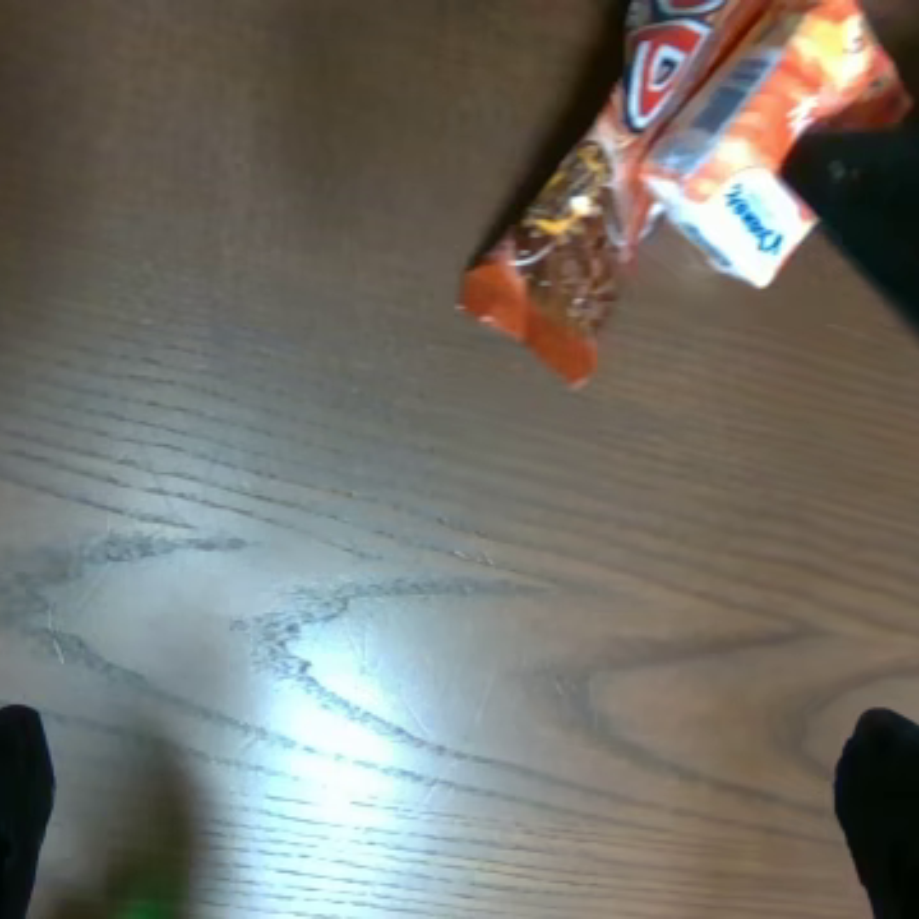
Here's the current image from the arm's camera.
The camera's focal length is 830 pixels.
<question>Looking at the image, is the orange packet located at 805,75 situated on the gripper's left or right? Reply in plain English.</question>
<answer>I'm going with right.</answer>
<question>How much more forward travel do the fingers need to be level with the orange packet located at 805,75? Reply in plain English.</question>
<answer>Roughly 7.3 inches ahead of the tips.</answer>
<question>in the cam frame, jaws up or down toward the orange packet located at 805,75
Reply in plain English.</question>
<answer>The gripper should go up.</answer>
